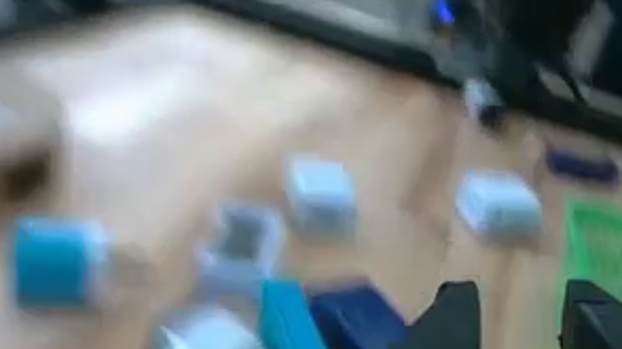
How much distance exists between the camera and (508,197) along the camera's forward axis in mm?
441

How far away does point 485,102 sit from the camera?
642 millimetres

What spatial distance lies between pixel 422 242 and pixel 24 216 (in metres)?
0.214

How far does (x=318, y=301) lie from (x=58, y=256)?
0.363 feet

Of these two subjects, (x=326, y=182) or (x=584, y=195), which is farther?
(x=584, y=195)

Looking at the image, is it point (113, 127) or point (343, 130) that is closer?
point (113, 127)

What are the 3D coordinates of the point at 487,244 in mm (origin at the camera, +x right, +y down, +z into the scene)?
(115, 46, 434)

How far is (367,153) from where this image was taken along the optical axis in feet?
1.727

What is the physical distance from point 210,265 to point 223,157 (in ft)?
0.480

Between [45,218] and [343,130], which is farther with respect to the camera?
[343,130]

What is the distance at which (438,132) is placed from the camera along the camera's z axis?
594mm

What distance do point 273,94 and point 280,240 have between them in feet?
0.730

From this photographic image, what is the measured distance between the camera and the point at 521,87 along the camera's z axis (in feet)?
2.228

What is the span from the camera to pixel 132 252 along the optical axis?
1.196ft

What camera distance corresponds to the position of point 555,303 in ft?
1.266

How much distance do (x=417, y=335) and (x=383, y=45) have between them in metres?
0.672

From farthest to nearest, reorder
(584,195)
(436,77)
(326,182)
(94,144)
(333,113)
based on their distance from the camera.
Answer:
1. (436,77)
2. (333,113)
3. (584,195)
4. (94,144)
5. (326,182)

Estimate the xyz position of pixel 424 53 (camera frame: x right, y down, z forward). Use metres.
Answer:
(0.123, -0.130, 0.733)

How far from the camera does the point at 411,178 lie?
1.636 feet

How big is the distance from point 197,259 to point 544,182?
0.304m

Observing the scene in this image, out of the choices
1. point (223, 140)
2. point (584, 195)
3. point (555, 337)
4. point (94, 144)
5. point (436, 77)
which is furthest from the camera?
point (436, 77)

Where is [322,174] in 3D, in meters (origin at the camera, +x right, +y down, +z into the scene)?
(0.009, 0.000, 0.428)

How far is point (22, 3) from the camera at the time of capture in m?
0.652
